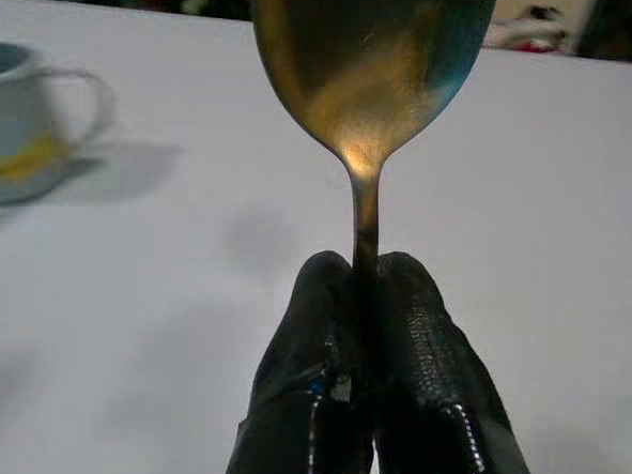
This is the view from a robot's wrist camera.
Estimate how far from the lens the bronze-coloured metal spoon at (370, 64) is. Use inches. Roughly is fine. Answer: 4 inches
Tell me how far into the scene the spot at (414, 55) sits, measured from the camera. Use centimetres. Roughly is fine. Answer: 10 centimetres
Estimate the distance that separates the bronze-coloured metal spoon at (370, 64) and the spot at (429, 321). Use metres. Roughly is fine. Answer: 0.06 metres
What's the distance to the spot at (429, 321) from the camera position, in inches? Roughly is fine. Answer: 3 inches
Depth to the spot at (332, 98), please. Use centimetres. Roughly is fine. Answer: 10 centimetres
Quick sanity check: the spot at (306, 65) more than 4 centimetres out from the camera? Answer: Yep
